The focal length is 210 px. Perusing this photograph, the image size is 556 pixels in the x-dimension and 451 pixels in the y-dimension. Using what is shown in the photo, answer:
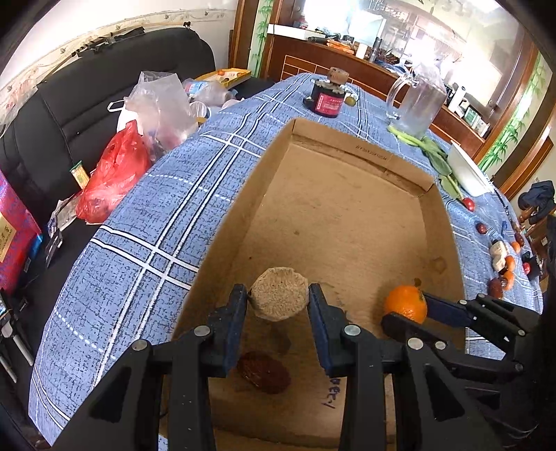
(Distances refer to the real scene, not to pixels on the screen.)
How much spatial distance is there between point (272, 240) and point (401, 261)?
126mm

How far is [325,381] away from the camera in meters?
0.115

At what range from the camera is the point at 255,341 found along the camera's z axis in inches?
4.89

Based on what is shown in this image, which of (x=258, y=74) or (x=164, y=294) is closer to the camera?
(x=164, y=294)

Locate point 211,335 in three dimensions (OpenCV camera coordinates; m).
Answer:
(-0.026, 0.040, 0.075)

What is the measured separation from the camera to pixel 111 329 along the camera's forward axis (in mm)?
98

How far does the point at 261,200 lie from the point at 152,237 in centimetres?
9.9

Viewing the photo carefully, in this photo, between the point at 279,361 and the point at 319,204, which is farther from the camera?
the point at 319,204

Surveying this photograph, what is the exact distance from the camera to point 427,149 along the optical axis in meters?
0.334

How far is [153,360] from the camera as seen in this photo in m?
0.060

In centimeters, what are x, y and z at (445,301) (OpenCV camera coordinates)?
(12.7, 5.2, 11.8)

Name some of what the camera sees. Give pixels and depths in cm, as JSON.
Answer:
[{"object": "dark red fruit", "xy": [265, 372], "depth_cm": 10.2}]

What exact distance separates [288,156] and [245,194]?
108 millimetres

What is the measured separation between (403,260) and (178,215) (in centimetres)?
20.8

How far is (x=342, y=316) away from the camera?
0.087 meters

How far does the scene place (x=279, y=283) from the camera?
110mm

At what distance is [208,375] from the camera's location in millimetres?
64

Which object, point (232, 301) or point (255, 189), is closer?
point (232, 301)
